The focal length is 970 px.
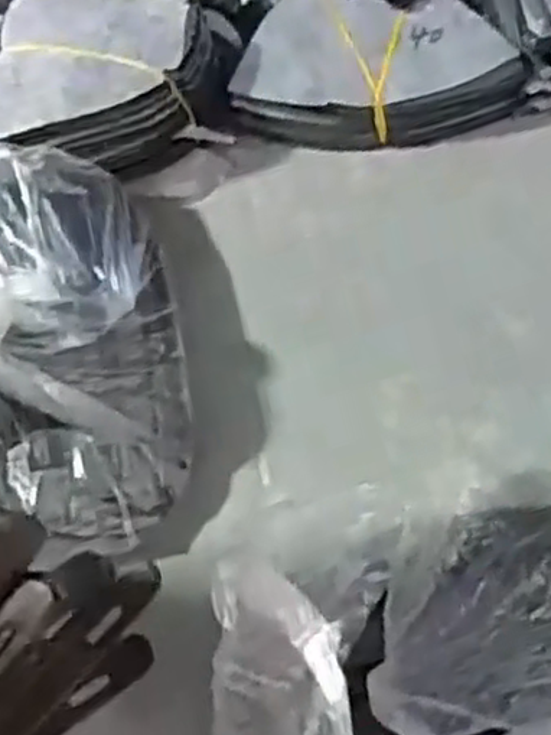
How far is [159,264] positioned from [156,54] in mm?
115

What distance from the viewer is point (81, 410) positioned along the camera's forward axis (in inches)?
17.56

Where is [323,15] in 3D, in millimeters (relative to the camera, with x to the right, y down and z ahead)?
(30, -216, 570)

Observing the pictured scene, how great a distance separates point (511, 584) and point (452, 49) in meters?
0.308

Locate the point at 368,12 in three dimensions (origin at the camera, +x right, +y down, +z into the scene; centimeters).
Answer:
(5.7, -21.7, 56.8)

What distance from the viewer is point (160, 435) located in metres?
0.488

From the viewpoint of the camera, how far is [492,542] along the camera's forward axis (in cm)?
46.8

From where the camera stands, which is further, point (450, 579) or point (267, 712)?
point (450, 579)

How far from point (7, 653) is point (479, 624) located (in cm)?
19.4

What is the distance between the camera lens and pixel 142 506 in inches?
19.00

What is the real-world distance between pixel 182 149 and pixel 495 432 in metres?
0.240

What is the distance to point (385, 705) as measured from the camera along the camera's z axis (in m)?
0.372

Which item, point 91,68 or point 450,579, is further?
point 91,68

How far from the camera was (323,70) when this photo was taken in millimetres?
558

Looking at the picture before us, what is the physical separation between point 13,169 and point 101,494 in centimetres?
17.6

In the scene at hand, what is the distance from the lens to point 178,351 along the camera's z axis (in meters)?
0.517

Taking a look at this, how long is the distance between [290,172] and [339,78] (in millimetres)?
65

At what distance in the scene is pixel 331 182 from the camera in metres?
0.575

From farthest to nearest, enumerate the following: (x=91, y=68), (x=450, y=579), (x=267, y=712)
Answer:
(x=91, y=68) → (x=450, y=579) → (x=267, y=712)

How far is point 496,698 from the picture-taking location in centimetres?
37.3

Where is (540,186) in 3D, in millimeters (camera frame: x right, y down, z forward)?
(160, -110, 570)

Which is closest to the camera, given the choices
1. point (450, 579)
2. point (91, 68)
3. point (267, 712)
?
point (267, 712)
